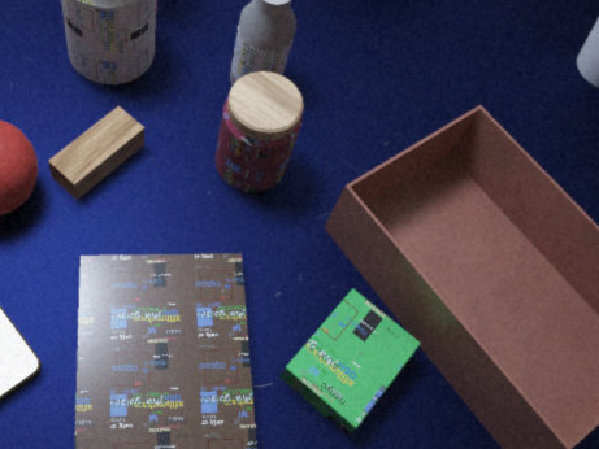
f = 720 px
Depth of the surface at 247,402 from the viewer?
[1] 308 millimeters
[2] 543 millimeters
2
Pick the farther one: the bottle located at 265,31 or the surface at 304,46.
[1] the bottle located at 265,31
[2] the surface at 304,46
2
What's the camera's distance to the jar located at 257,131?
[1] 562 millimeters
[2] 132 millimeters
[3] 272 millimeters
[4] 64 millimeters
1
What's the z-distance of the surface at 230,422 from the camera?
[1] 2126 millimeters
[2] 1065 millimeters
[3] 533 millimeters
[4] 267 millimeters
3
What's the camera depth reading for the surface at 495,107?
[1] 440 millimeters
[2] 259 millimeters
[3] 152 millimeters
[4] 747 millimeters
4
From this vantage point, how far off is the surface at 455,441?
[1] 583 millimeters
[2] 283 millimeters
1
